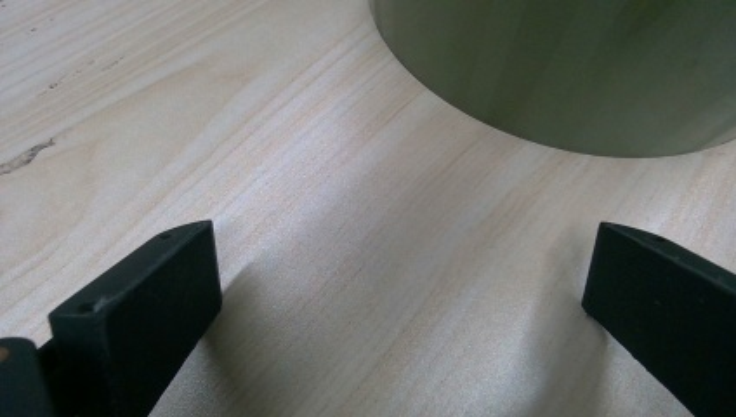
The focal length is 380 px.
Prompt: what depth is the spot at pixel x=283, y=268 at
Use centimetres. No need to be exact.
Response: ~10 centimetres

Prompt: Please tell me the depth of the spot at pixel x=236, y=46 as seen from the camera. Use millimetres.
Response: ~139 millimetres

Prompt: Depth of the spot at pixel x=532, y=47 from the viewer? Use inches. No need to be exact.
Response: ~4 inches

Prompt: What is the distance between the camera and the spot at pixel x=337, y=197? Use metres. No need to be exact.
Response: ~0.11 metres

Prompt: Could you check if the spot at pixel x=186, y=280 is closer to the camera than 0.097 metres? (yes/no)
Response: yes

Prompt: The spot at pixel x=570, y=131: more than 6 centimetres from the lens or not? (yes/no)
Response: yes

